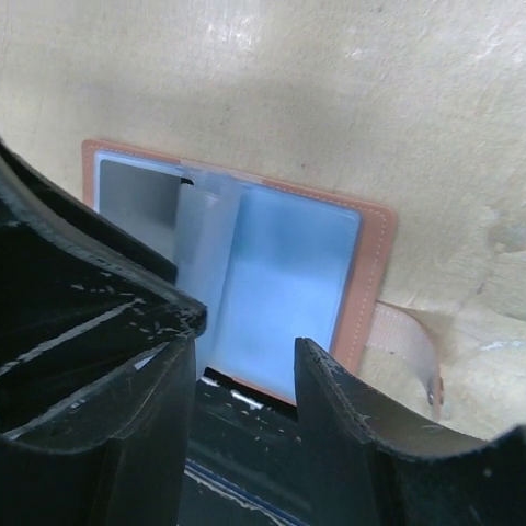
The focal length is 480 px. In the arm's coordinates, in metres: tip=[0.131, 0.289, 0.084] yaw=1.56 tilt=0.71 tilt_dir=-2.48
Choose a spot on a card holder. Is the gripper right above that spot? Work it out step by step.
Card holder: pixel (276, 247)
Going straight down, the gripper lands at: (319, 292)
Gap right in the picture ≈ -0.019 m
Gap up in the picture ≈ 0.019 m
Picture right, in the arm's axes = (cos(yaw), sin(yaw)) = (cos(1.56), sin(1.56)) = (0.011, 1.000)
Picture up, in the arm's axes = (-sin(yaw), cos(yaw)) = (-1.000, 0.011)
Move = gap right · picture right + gap up · picture up = -0.019 · (0.011, 1.000) + 0.019 · (-1.000, 0.011) = (-0.019, -0.019) m
New position = tip + move = (0.131, 0.289) + (-0.019, -0.019) = (0.112, 0.270) m
Length of the move = √((-0.019)² + (-0.019)²) = 0.027 m
Lined up (within 0.02 m)? 0.027 ≥ 0.02, so no
